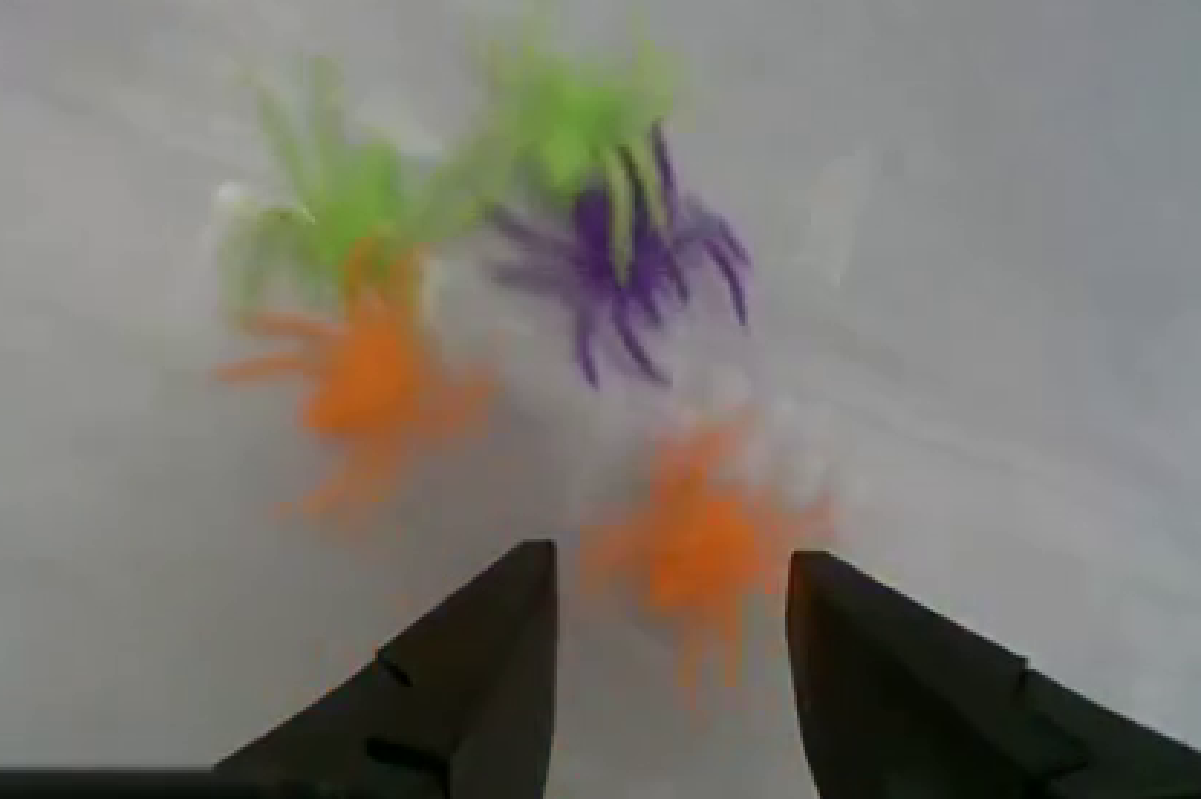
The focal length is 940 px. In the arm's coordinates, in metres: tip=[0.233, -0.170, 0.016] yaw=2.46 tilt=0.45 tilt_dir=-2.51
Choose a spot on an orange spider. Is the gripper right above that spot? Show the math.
Orange spider: pixel (705, 546)
Going straight down, the gripper lands at: (660, 568)
Gap right in the image ≈ 0.007 m
Gap up in the image ≈ 0.003 m
Image right, in the arm's axes = (cos(yaw), sin(yaw)) = (cos(2.46), sin(2.46)) = (-0.777, 0.630)
Image up, in the arm's axes = (-sin(yaw), cos(yaw)) = (-0.630, -0.777)
Move = gap right × image right + gap up × image up = 0.007 × (-0.777, 0.630) + 0.003 × (-0.630, -0.777) = (-0.007, 0.002) m
New position = tip + move = (0.233, -0.170) + (-0.007, 0.002) = (0.226, -0.168) m
Distance to move = √((-0.007)² + 0.002²) = 0.007 m
Lined up (within 0.02 m)? 0.007 < 0.02, so yes
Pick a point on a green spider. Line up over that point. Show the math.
Green spider: pixel (584, 108)
Going straight down, the gripper lands at: (660, 568)
Gap right in the image ≈ -0.011 m
Gap up in the image ≈ 0.062 m
Image right, in the arm's axes = (cos(yaw), sin(yaw)) = (cos(2.46), sin(2.46)) = (-0.777, 0.630)
Image up, in the arm's axes = (-sin(yaw), cos(yaw)) = (-0.630, -0.777)
Move = gap right × image right + gap up × image up = -0.011 × (-0.777, 0.630) + 0.062 × (-0.630, -0.777) = (-0.031, -0.055) m
New position = tip + move = (0.233, -0.170) + (-0.031, -0.055) = (0.202, -0.225) m
Distance to move = √((-0.031)² + (-0.055)²) = 0.063 m
Lined up before moving (within 0.02 m)? 0.063 ≥ 0.02, so no
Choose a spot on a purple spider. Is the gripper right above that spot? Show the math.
Purple spider: pixel (564, 272)
Going straight down, the gripper lands at: (660, 568)
Gap right in the image ≈ -0.013 m
Gap up in the image ≈ 0.040 m
Image right, in the arm's axes = (cos(yaw), sin(yaw)) = (cos(2.46), sin(2.46)) = (-0.777, 0.630)
Image up, in the arm's axes = (-sin(yaw), cos(yaw)) = (-0.630, -0.777)
Move = gap right × image right + gap up × image up = -0.013 × (-0.777, 0.630) + 0.040 × (-0.630, -0.777) = (-0.015, -0.039) m
New position = tip + move = (0.233, -0.170) + (-0.015, -0.039) = (0.218, -0.209) m
Distance to move = √((-0.015)² + (-0.039)²) = 0.042 m
Lined up (within 0.02 m)? 0.042 ≥ 0.02, so no
